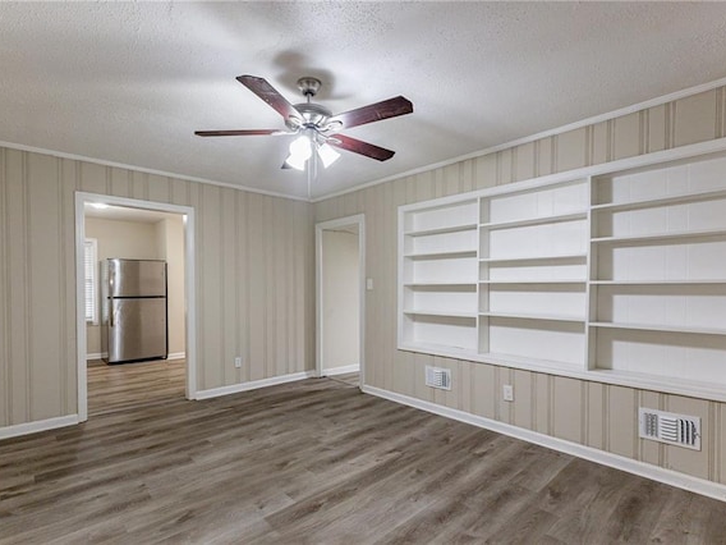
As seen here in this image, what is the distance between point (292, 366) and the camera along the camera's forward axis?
5.10 m

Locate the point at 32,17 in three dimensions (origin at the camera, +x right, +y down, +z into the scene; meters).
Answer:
(-1.48, -1.14, 1.70)

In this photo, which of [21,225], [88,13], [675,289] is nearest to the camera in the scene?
[88,13]

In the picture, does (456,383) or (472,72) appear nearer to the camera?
(472,72)

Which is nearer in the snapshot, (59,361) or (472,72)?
(472,72)

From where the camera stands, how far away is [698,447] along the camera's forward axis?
7.94 ft

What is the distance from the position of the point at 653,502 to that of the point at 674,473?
1.08ft

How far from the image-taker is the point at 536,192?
10.9 ft

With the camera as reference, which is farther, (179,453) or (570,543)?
(179,453)

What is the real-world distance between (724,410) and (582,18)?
7.70 feet

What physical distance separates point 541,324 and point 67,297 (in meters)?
4.26

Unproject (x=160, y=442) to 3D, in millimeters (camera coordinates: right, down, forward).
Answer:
(-1664, 1388, 3131)

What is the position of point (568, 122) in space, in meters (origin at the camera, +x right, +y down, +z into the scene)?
(1.53, -1.12, 2.92)

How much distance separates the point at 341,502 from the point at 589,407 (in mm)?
1905

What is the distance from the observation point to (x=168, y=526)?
204 cm

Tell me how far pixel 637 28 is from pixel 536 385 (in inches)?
96.0

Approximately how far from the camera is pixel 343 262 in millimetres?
5616

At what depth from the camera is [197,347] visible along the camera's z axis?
14.1 ft

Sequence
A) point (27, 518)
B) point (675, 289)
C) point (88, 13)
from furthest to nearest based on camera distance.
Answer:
point (675, 289) → point (27, 518) → point (88, 13)

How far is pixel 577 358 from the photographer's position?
3104 millimetres

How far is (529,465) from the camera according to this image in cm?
276

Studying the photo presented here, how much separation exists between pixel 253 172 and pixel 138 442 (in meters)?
2.71

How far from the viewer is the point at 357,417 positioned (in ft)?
12.2
